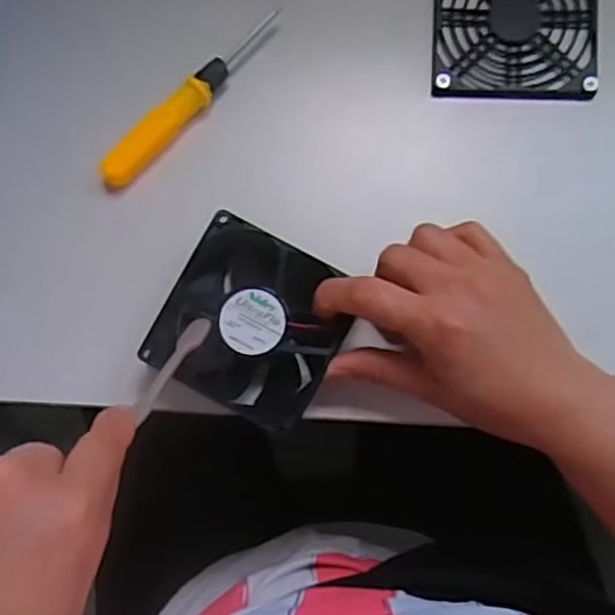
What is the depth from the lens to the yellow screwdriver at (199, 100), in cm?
38.3
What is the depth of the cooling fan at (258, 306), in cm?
36.7
